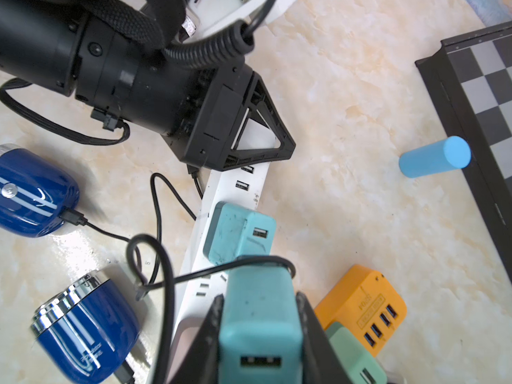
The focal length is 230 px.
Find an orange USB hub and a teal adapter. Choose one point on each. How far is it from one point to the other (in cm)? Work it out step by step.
Orange USB hub: at (363, 303), depth: about 21.0 cm
Teal adapter: at (240, 234), depth: about 15.7 cm
Gap across the image: about 12.8 cm
Depth gap = 21.0 - 15.7 = 5.3 cm
Straight-line distance = sqrt(gap across the image^2 + depth gap^2) = sqrt(12.8^2 + 5.3^2) = 13.9 cm
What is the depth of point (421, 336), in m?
0.247
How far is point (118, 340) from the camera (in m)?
0.177
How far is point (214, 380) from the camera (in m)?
0.071
